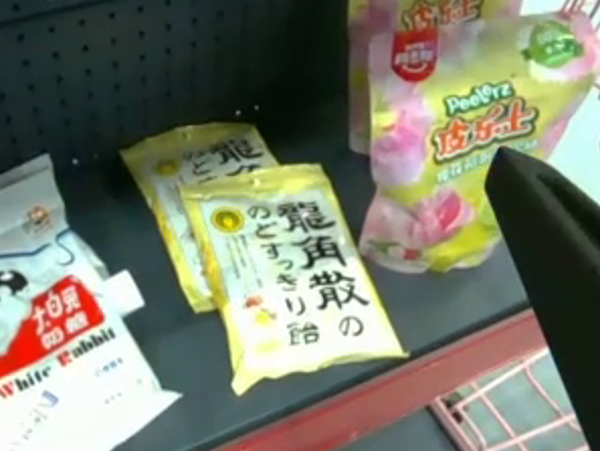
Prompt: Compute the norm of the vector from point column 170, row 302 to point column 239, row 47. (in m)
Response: 0.24 m or so.

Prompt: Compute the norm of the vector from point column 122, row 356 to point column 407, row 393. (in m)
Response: 0.22 m or so.

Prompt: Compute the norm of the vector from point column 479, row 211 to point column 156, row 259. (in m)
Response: 0.26 m or so.

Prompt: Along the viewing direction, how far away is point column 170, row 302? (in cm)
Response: Depth: 52 cm.

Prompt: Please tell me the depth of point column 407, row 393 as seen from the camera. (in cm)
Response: The camera is 54 cm from point column 407, row 393.

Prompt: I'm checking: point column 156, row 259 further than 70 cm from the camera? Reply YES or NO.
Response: NO.

